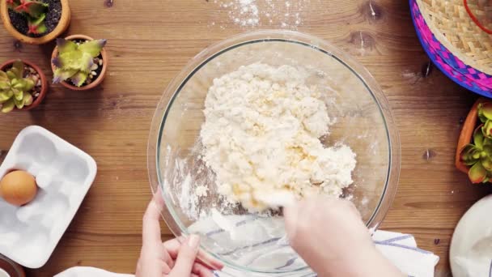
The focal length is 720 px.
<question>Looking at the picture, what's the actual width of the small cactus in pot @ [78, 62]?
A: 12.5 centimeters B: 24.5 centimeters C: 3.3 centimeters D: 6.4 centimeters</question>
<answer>D: 6.4 centimeters</answer>
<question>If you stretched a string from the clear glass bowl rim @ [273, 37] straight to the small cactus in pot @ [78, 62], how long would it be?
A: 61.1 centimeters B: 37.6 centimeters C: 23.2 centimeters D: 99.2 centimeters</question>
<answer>C: 23.2 centimeters</answer>
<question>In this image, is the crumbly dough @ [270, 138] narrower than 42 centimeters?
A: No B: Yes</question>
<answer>B: Yes</answer>
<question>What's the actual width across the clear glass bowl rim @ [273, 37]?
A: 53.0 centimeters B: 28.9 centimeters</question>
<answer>B: 28.9 centimeters</answer>
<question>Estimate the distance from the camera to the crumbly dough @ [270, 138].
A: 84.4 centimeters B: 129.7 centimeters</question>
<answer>A: 84.4 centimeters</answer>
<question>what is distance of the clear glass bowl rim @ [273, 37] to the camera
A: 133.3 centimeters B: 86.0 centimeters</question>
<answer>B: 86.0 centimeters</answer>
